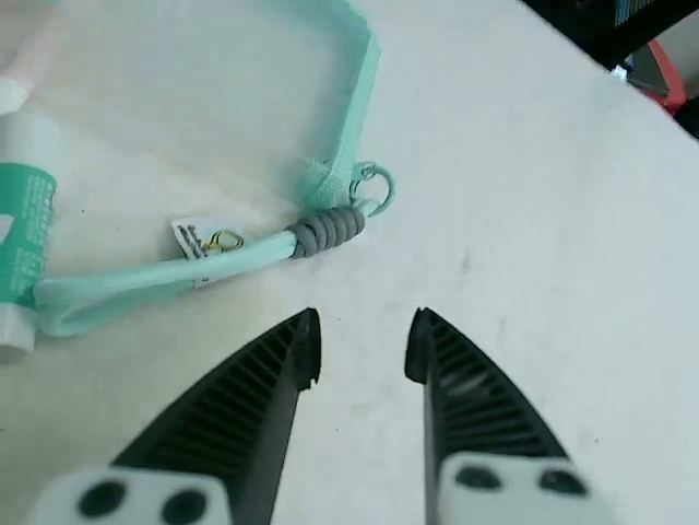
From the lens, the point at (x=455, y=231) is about 10.6 in away.
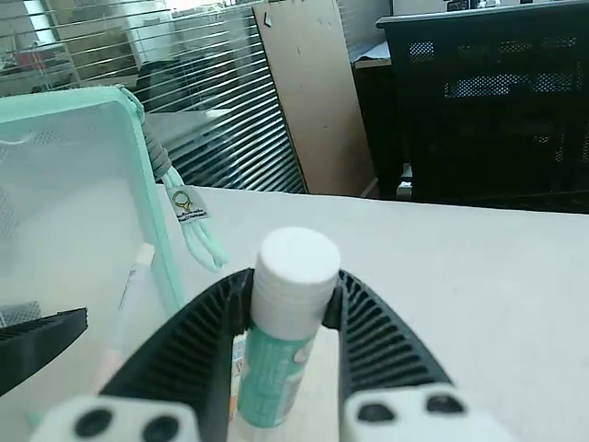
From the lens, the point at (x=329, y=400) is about 11.2 in away.
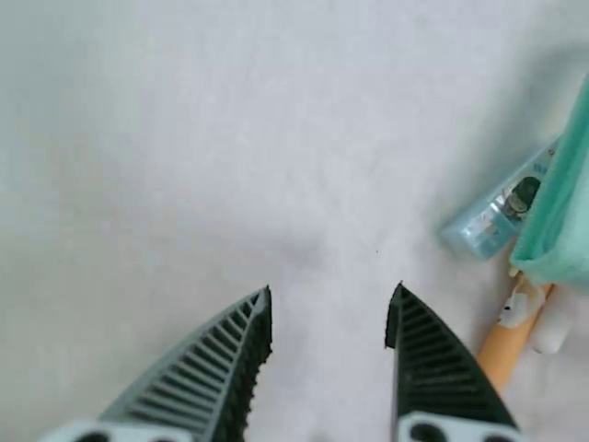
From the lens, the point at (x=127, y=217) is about 7.0 in away.
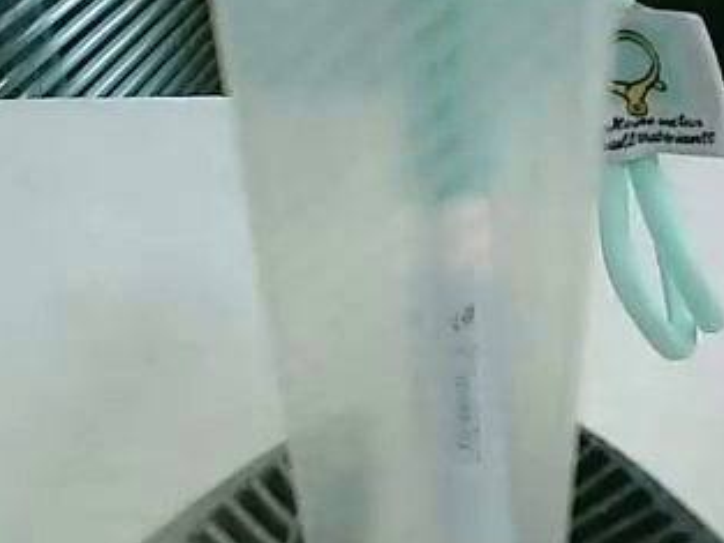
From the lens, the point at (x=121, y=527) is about 11.6 in away.
